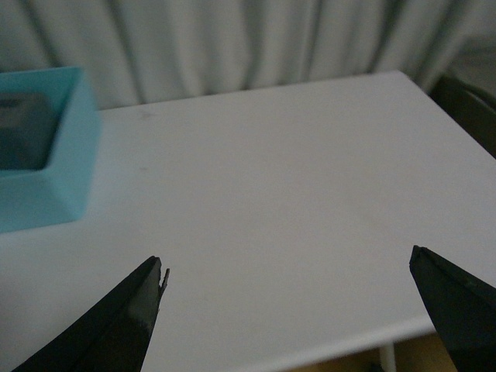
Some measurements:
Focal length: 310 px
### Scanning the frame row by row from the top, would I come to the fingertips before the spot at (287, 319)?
Yes.

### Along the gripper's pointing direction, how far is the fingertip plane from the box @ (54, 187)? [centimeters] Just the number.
23.7

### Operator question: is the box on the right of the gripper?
No.

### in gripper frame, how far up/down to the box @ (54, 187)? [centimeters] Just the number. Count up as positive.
-10.8

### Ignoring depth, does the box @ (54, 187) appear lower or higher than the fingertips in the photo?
Higher.

